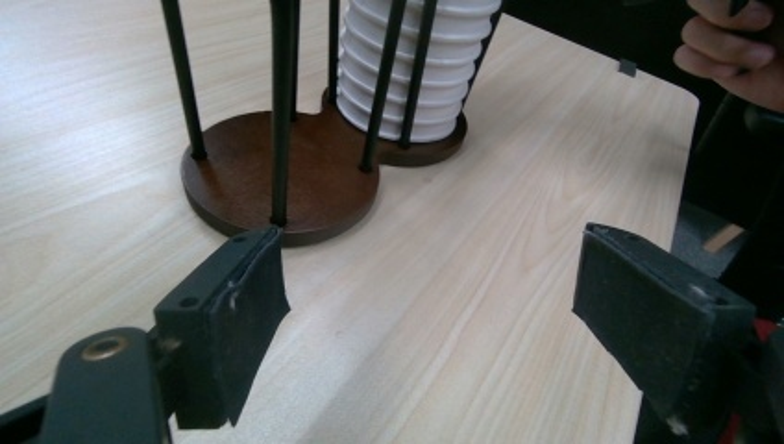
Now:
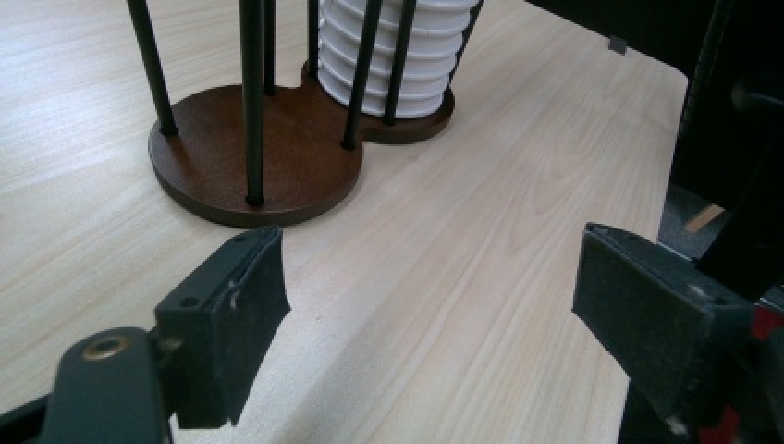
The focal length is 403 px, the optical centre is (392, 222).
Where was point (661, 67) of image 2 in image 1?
[671, 89]
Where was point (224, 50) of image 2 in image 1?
[249, 79]
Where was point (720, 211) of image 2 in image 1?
[739, 232]
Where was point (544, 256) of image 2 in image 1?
[555, 275]
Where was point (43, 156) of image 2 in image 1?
[86, 179]
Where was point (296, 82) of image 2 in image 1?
[317, 108]
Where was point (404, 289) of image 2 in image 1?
[419, 306]
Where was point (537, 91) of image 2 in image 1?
[547, 114]
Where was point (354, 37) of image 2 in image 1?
[372, 68]
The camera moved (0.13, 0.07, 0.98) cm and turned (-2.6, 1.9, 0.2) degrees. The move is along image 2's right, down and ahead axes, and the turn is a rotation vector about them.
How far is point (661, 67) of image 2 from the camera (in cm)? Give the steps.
Same point in image 1: (671, 89)
Lens distortion: small
Corrected for the turn = (671, 89) rotated by (2.6, -1.9, -0.2) degrees = (655, 71)
Shift in x = 655 - 661 = -6 px, too small to triangulate
Estimated depth ≈ 47.0 cm
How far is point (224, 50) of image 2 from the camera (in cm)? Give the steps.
Same point in image 1: (249, 79)
Lens distortion: small
Corrected for the turn = (249, 79) rotated by (2.6, -1.9, -0.2) degrees = (231, 57)
Shift in x = 231 - 224 = 7 px, too small to triangulate
Estimated depth ≈ 28.6 cm
